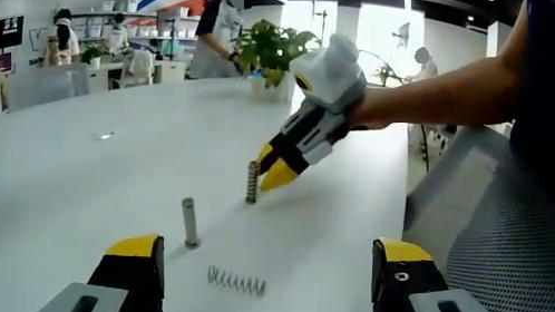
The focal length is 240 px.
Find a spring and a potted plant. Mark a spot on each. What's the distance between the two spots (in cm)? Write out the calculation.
Spring: pixel (245, 284), depth: about 18.0 cm
Potted plant: pixel (268, 47), depth: about 85.1 cm
Difference in the image plane: about 45.4 cm
Depth difference = 85.1 - 18.0 = 67.1 cm
Straight-line distance = sqrt(difference in the image plane^2 + depth difference^2) = sqrt(45.4^2 + 67.1^2) = 81.0 cm
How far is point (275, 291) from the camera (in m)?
0.17
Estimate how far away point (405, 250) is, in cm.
8.7
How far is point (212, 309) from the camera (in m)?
0.15
